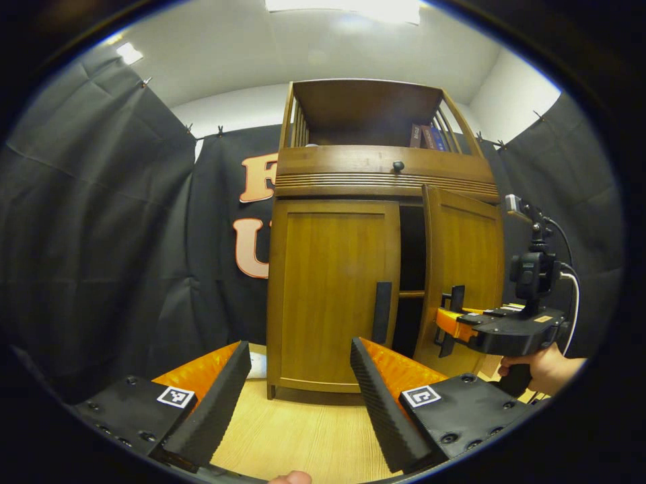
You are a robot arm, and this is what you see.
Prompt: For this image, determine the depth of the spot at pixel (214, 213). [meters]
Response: 1.028 m or so.

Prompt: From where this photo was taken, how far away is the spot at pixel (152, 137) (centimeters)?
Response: I'd say 63.4 cm.

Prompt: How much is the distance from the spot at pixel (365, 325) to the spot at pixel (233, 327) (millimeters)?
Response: Close to 864 mm.

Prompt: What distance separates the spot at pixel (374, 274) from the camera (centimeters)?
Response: About 43.4 cm.

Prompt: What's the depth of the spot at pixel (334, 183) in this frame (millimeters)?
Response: Depth: 457 mm.

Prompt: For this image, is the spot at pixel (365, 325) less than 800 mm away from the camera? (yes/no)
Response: Yes.

